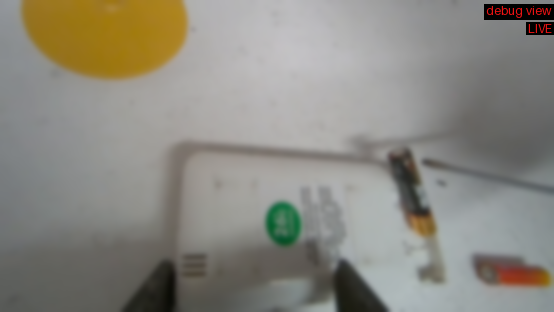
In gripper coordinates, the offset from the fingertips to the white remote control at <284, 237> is 1.3 centimeters right, 0.8 centimeters up and 0.8 centimeters forward.
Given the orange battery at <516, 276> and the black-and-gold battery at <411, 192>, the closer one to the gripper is the black-and-gold battery.
